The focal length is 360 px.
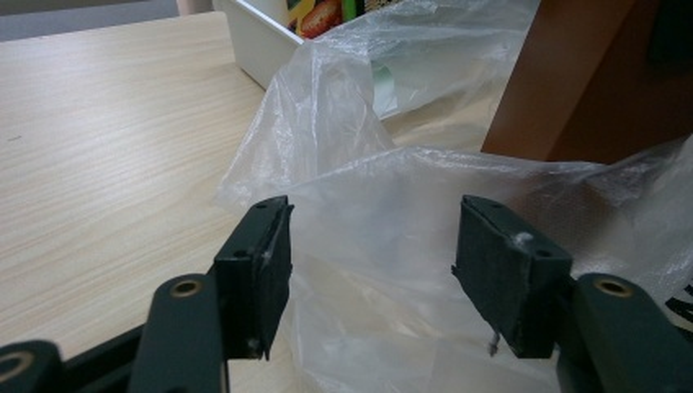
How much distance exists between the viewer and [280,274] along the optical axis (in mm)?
93

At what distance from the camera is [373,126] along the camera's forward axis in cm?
19.7

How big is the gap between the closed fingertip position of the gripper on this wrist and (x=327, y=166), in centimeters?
6.1

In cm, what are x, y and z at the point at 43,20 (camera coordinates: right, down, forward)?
(-106.7, -62.0, 124.2)

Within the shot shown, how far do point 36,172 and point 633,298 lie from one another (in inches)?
13.23

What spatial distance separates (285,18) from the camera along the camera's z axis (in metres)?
0.39

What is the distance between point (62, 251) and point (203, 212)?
3.22 inches

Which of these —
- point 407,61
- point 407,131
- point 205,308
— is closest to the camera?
point 205,308

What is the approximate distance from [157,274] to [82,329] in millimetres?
43

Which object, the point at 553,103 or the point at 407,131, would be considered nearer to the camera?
the point at 553,103

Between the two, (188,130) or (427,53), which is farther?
(188,130)

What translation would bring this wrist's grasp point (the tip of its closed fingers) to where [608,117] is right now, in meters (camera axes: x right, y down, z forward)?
(0.075, -0.033, 0.000)

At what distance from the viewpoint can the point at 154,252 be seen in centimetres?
21.5

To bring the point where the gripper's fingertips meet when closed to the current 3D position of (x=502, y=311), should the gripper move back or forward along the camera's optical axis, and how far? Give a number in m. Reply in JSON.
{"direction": "back", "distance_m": 0.039}

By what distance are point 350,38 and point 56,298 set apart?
0.721 feet

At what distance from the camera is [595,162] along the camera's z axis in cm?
12.4

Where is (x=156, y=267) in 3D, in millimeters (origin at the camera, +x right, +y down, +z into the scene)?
(-112, 42, 208)

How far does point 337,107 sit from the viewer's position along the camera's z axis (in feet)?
0.61

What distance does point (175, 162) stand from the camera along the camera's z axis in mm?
274

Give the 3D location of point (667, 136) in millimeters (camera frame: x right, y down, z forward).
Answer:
(107, -20, 117)

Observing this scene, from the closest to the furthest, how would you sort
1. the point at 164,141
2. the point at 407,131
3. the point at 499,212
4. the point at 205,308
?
the point at 205,308 < the point at 499,212 < the point at 164,141 < the point at 407,131

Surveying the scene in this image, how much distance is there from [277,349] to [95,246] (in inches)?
5.15

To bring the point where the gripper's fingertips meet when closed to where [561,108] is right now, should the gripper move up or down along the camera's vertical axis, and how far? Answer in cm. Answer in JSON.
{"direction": "up", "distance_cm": 3.8}

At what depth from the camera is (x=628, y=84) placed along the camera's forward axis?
0.352 feet

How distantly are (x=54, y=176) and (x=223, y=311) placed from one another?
0.846 feet

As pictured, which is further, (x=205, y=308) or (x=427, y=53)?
(x=427, y=53)

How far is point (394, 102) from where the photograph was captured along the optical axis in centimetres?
25.7
